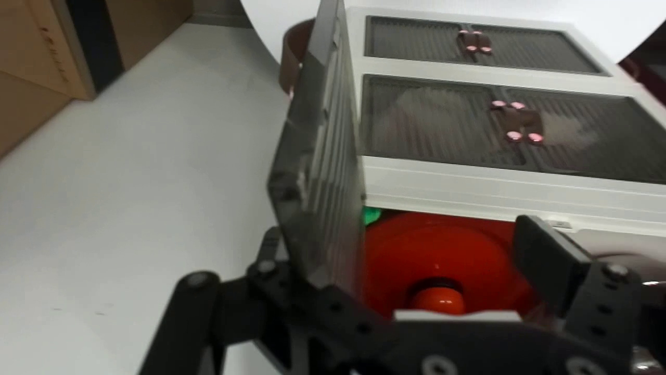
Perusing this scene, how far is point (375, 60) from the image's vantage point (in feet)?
1.976

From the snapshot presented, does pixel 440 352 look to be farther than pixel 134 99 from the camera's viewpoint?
No

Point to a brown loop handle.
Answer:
[292, 59]

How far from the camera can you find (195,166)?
0.841 metres

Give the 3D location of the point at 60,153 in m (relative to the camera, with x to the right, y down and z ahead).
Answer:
(-0.606, -0.078, 0.843)

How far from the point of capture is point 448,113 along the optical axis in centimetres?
49.7

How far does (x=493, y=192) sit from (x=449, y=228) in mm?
65

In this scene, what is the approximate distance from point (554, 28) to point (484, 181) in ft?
1.783

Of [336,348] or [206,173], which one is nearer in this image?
[336,348]

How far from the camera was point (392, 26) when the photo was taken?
0.725 meters

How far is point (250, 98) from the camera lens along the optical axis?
3.495 ft

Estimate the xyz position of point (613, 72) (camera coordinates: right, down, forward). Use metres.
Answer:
(0.442, -0.186, 0.607)

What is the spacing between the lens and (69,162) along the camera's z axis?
0.825 meters

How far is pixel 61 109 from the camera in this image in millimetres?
968

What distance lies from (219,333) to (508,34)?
792 mm

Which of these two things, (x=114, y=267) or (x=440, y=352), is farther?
(x=114, y=267)

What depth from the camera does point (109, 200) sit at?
751 millimetres

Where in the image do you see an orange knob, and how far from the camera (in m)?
[439,300], 0.446 m

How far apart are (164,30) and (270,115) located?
0.586 meters
